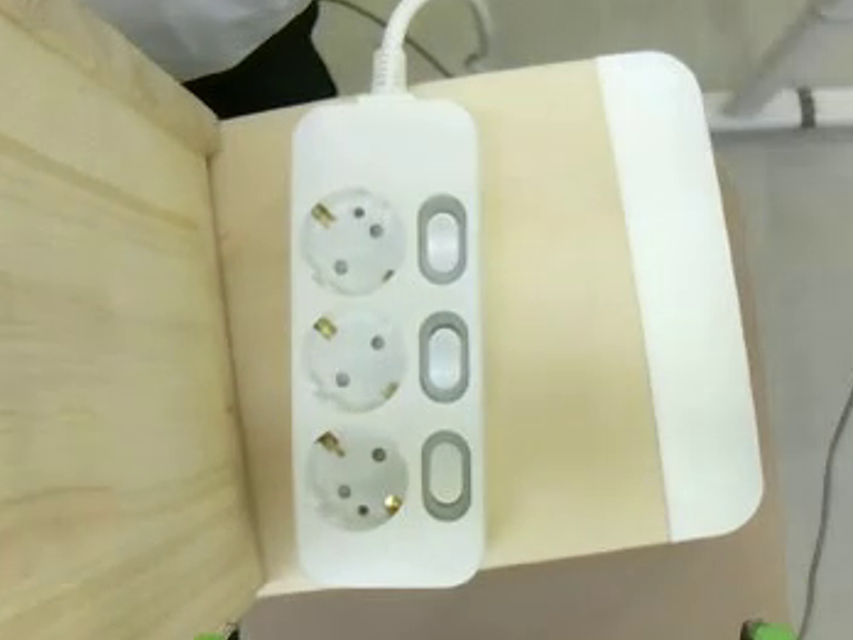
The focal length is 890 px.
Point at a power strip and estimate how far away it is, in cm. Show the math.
Position in the image: (383, 270)
Edge pixels: (383, 94), (390, 584)
Size in pixels = sqrt((390 - 383)^2 + (584 - 94)^2) = 490 px
Real size ≈ 17.8 cm
Distance from the camera = focal length * real size / size in pixels = 890 * 17.8 / 490 = 32.3 cm
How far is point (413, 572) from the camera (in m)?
0.31
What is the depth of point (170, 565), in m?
0.26
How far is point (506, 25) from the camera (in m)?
1.27
